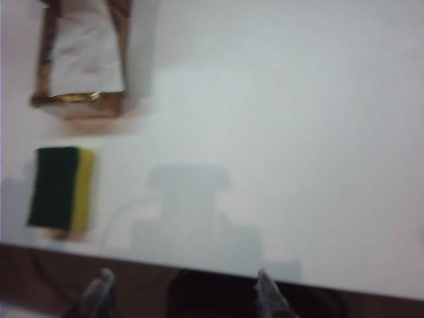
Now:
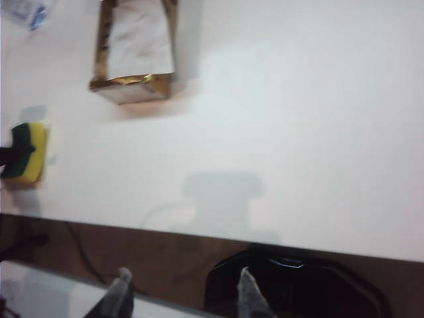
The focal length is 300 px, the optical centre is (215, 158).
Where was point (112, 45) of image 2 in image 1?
[56, 59]
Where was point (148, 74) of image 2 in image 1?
[95, 92]
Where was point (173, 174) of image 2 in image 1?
[124, 197]
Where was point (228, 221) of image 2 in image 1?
[181, 248]
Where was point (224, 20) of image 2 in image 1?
[177, 37]
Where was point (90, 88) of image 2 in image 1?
[31, 103]
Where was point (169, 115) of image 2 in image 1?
[119, 134]
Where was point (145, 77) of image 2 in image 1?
[92, 95]
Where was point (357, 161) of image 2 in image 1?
[306, 189]
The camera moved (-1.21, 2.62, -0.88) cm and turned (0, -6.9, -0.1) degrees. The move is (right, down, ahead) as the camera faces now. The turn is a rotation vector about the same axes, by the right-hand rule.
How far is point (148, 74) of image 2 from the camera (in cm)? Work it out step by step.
Same point in image 1: (95, 92)
Lens distortion: small
Corrected for the turn = (95, 92) rotated by (0, 6.9, 0.1) degrees = (135, 94)
Disparity in y = 94 - 74 = 20 px
Pixels from centre = 94 - 158 = -64 px
Depth = (focal length * move down - pixels from centre * move ahead) / disparity = (300 * 2.62 - (-64) * (-0.88)) / 20 = (786 - 56.32) / 20 = 729.68 / 20 = 36.5 cm
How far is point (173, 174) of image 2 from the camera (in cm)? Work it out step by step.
Same point in image 1: (124, 197)
Lens distortion: small
Corrected for the turn = (124, 197) rotated by (0, 6.9, 0.1) degrees = (162, 196)
Disparity in y = 196 - 174 = 22 px
Pixels from centre = 196 - 158 = 38 px
Depth = (focal length * move down - pixels from centre * move ahead) / disparity = (300 * 2.62 - 38 * (-0.88)) / 22 = (786 - (-33.44)) / 22 = 819.44 / 22 = 37.2 cm
